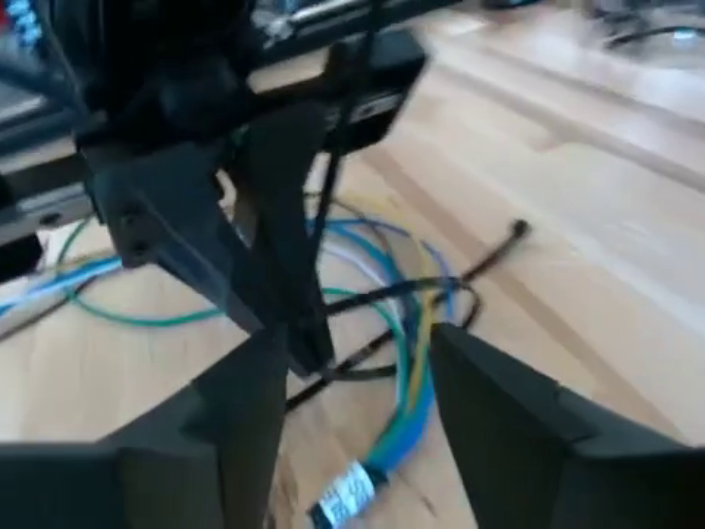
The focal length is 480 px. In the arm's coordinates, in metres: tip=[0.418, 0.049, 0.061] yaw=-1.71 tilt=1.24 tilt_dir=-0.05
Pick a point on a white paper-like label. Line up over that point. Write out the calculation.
White paper-like label: at (348, 494)
Going straight down, the gripper lands at: (408, 485)
Gap right in the picture: about -0.019 m
Gap up in the picture: about -0.005 m
Picture right, in the arm's axes = (cos(yaw), sin(yaw)) = (cos(-1.71), sin(-1.71)) = (-0.139, -0.990)
Picture up, in the arm's axes = (-sin(yaw), cos(yaw)) = (0.990, -0.139)
Move = gap right * picture right + gap up * picture up = -0.019 * (-0.139, -0.990) + (-0.005) * (0.990, -0.139) = (-0.002, 0.020) m
New position = tip + move = (0.418, 0.049) + (-0.002, 0.020) = (0.416, 0.069) m
Distance to move = sqrt((-0.002)^2 + 0.020^2) = 0.02010 m
Already lined up (within 0.02 m)? 0.02010 >= 0.02, so no
